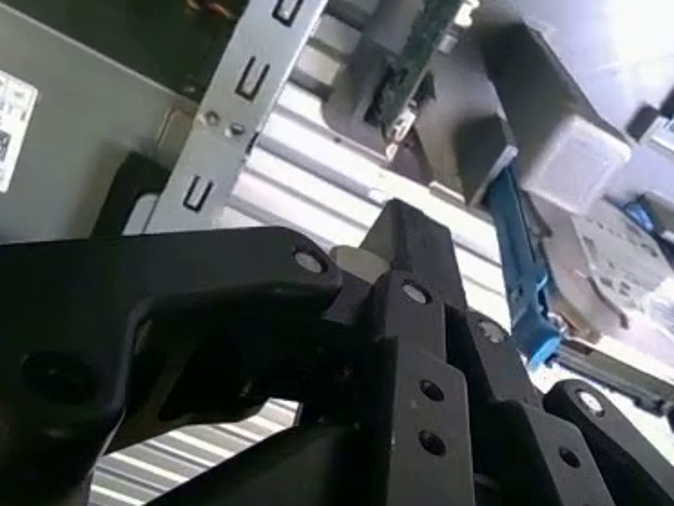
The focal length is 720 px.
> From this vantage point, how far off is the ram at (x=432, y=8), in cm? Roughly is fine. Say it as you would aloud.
Twenty-nine centimetres
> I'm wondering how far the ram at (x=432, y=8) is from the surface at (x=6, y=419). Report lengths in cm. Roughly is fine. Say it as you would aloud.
Twenty-six centimetres
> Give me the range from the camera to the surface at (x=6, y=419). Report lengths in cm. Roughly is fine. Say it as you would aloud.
Seven centimetres
